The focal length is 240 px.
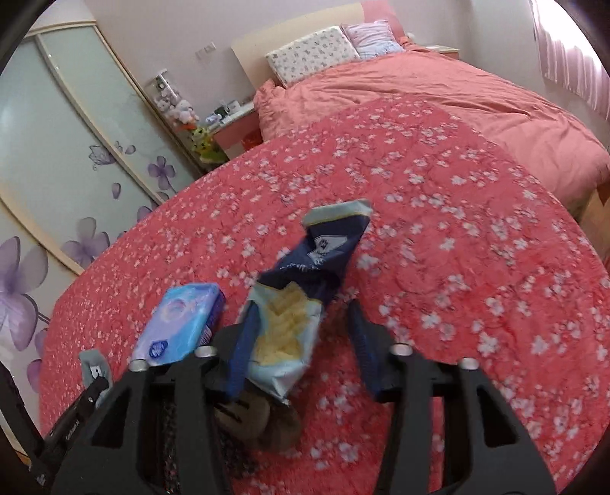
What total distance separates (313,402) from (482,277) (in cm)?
11.4

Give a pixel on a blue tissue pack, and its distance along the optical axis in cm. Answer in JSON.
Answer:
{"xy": [179, 328], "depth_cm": 12.3}

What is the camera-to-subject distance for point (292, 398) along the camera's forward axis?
108 millimetres

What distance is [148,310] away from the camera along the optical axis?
7.57 inches

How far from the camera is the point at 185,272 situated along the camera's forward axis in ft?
0.664

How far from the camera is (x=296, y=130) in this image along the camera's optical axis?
0.290 m

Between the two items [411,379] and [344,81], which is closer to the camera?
[411,379]

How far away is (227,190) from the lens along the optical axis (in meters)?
0.257

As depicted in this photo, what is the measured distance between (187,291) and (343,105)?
1023mm

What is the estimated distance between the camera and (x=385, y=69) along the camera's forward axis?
3.549 ft

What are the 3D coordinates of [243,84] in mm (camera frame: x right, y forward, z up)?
(-531, 1609, 1401)

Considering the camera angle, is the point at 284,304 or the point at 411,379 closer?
the point at 411,379

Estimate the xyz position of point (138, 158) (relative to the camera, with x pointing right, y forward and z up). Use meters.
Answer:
(-1.162, 1.249, 0.620)

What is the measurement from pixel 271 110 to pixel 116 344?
52.45 inches

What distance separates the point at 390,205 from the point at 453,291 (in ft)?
0.250

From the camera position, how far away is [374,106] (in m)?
0.260

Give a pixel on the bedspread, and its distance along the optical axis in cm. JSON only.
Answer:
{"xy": [457, 248], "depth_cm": 12.0}

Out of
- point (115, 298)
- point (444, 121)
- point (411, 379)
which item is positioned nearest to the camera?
point (411, 379)

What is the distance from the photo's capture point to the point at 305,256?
118mm
